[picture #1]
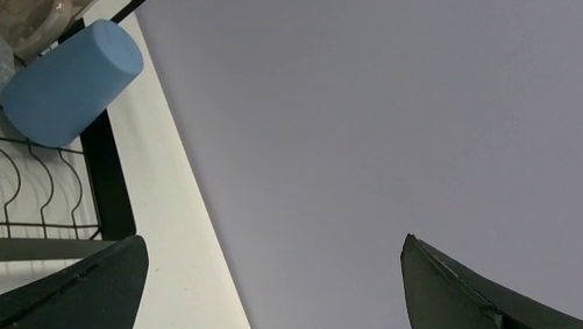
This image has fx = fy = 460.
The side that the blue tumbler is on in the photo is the left.
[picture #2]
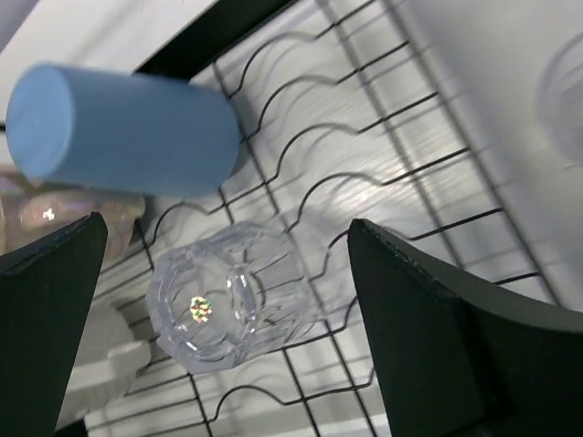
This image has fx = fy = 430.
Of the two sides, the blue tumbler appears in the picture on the left.
